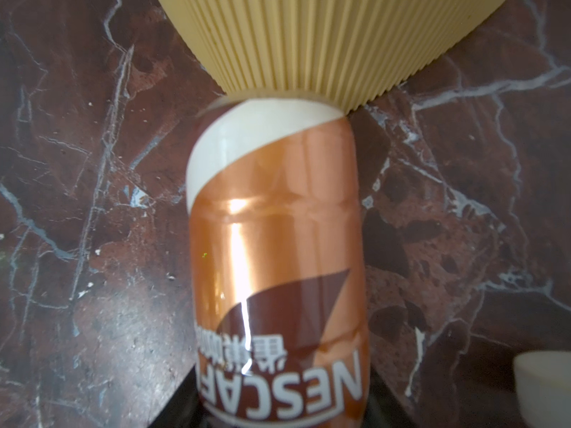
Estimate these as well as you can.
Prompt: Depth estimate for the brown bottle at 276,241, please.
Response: Maybe 0.059 m.

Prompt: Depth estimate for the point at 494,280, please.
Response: Maybe 0.113 m.

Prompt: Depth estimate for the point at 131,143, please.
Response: Maybe 0.134 m.

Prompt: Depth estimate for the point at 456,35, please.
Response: Maybe 0.124 m.

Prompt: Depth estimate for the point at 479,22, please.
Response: Maybe 0.132 m.

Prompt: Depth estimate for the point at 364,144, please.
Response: Maybe 0.128 m.

